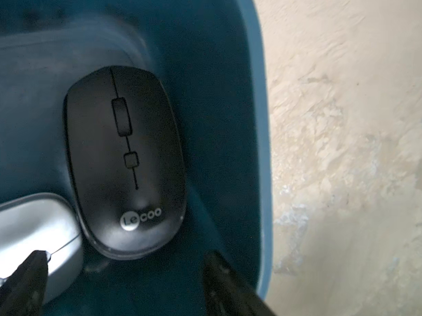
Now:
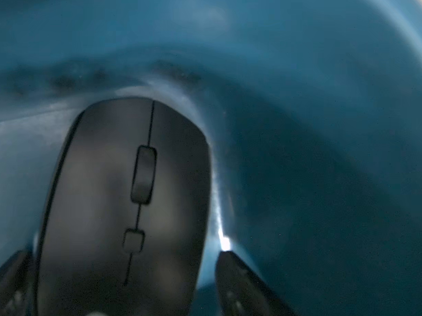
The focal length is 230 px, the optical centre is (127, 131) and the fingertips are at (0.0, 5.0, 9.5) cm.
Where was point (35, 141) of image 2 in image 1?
[14, 69]
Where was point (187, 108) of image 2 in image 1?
[127, 45]
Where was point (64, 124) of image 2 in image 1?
[32, 53]
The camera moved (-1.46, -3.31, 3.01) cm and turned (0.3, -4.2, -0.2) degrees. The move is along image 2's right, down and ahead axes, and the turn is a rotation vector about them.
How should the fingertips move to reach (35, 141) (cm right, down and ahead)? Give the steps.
Match in image 1: (14, 69)
Lens distortion: small, but non-square pixels can throw off triangulation
Depth ≈ 8.5 cm
Right of the camera = (x - centre x) × depth / focal length = (35 - 127) × 8.5 / 230 = -3.4 cm
Down from the camera = (y - centre y) × depth / focal length = (141 - 131) × 8.5 / 230 = 0.4 cm
From the fingertips = (right, down, depth) - fingertips = (-3.4, 0.4, 8.5) - (0.0, 5.0, 9.5) = (-3.4, -4.6, -1.0) cm
If I closed now, would that point be between the fingertips? no
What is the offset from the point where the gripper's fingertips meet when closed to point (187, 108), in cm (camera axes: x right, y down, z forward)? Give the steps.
Match in image 1: (127, 45)
Lens distortion: small, but non-square pixels can throw off triangulation
Depth ≈ 9.1 cm
Right of the camera = (x - centre x) × depth / focal length = (187 - 127) × 9.1 / 230 = 2.4 cm
Down from the camera = (y - centre y) × depth / focal length = (108 - 131) × 9.1 / 230 = -0.9 cm
From the fingertips = (right, down, depth) - fingertips = (2.4, -0.9, 9.1) - (0.0, 5.0, 9.5) = (2.4, -5.9, -0.4) cm
If I closed now, would that point be between the fingertips? no
